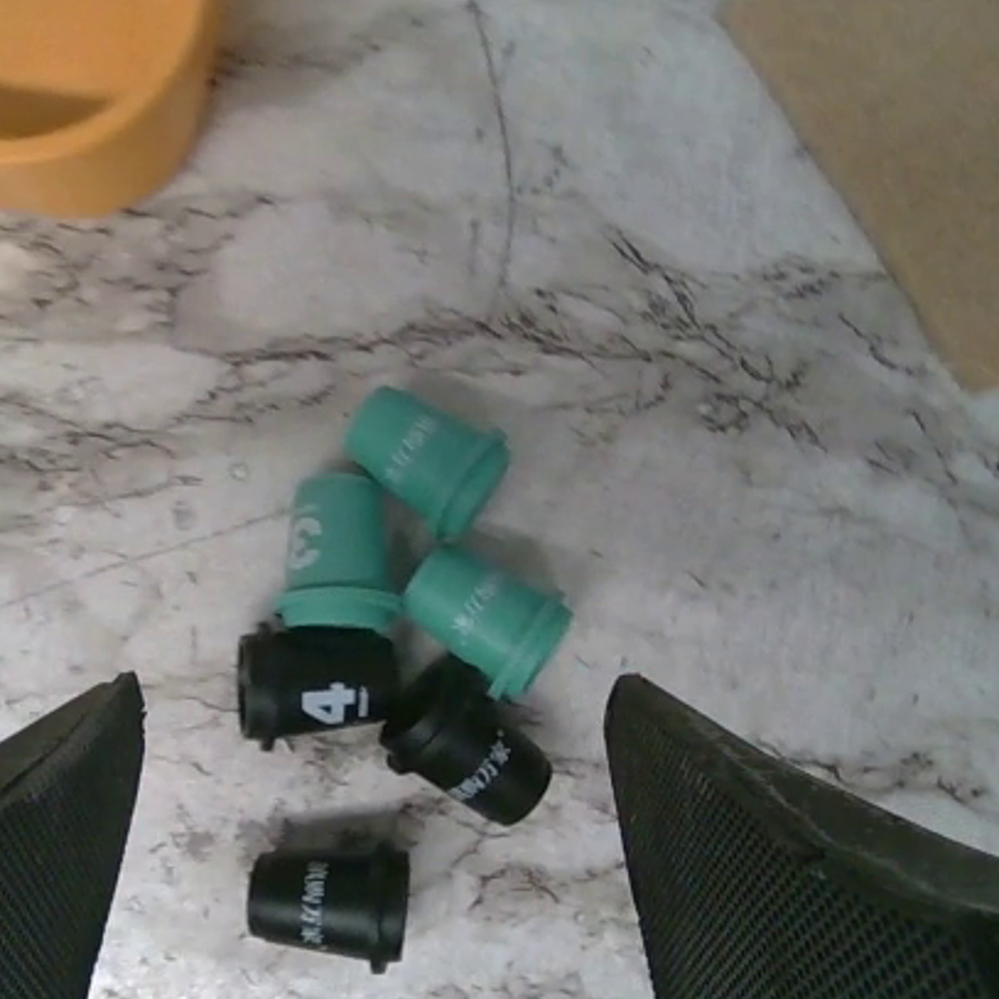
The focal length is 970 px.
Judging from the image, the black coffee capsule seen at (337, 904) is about 45 mm long.
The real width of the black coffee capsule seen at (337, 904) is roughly 27 mm.
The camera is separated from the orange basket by 298 mm.
